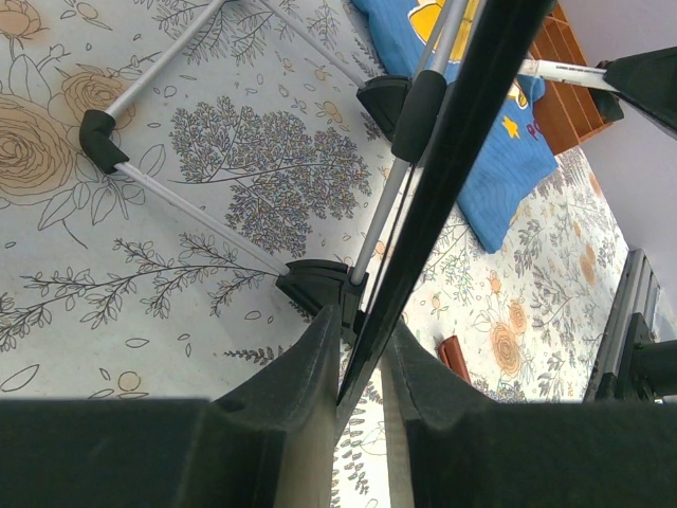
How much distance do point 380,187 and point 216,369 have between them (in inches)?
6.59

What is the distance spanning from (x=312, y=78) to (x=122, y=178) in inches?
5.92

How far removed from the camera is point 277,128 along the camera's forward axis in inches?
10.22

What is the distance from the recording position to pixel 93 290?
6.67 inches

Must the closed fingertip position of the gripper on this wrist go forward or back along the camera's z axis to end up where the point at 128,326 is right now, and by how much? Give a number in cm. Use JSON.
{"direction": "forward", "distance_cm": 2.4}

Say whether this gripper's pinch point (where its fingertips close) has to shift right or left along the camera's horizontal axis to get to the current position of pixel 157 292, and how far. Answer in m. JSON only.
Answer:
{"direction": "left", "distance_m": 0.079}

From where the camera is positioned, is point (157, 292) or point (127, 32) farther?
point (127, 32)

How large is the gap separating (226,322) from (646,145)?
2.511 ft

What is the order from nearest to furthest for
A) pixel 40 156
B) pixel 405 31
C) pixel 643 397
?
pixel 40 156 → pixel 405 31 → pixel 643 397

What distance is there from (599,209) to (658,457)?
729 millimetres

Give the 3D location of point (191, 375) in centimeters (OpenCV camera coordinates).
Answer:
(-5.7, 4.8, 18.2)

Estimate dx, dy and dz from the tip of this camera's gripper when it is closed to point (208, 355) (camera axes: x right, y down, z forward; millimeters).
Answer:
(-61, 21, 41)

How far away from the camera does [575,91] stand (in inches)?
24.73

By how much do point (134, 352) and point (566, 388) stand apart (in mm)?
370

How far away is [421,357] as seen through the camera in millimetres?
98

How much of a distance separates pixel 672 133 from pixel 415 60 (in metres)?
0.20

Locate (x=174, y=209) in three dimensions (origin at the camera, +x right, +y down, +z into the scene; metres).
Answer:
(-0.071, -0.019, 0.201)

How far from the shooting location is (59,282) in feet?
0.54

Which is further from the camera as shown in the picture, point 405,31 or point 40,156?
point 405,31

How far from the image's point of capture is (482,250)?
1.223ft

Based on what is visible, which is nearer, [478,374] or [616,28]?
[478,374]

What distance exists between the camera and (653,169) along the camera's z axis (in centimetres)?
70.4

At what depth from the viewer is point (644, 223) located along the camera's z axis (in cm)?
73.9

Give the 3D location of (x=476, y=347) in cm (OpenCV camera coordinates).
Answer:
(10.0, 6.7, 32.1)

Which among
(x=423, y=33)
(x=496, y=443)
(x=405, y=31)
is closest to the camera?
(x=496, y=443)

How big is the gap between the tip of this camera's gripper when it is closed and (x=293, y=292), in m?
0.07

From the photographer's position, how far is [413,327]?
281 millimetres
